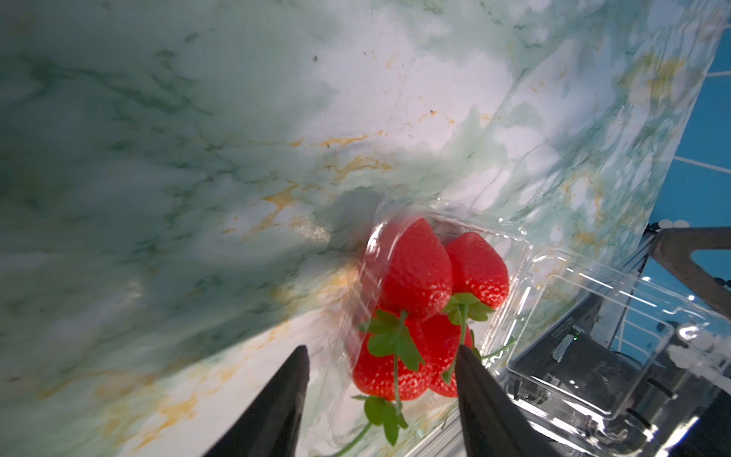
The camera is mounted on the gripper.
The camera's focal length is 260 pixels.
Question: Depth reading at the strawberry near (417, 283)?
[1] 55 millimetres
[2] 28 millimetres
[3] 15 millimetres
[4] 108 millimetres
Answer: 4

Question: the strawberry near (417, 283), width
[1] 51 millimetres
[2] 88 millimetres
[3] 30 millimetres
[4] 17 millimetres
Answer: 3

